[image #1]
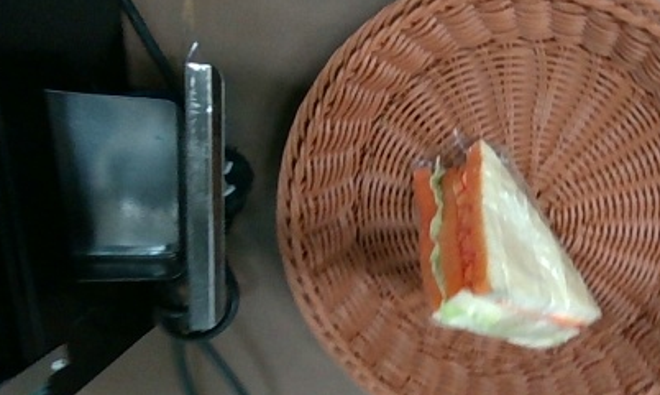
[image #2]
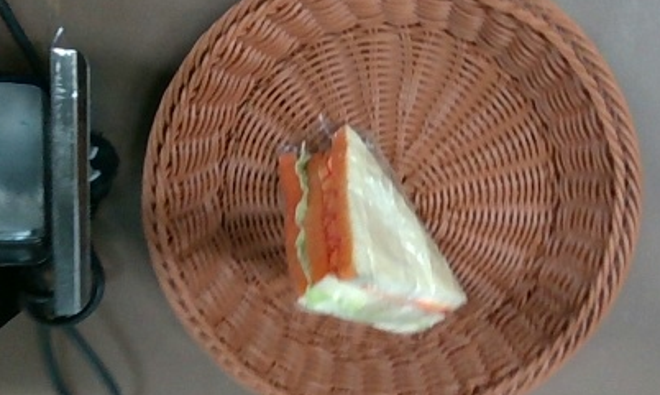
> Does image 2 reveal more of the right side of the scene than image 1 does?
yes
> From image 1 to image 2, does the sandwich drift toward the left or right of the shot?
left
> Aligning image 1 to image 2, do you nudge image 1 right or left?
left
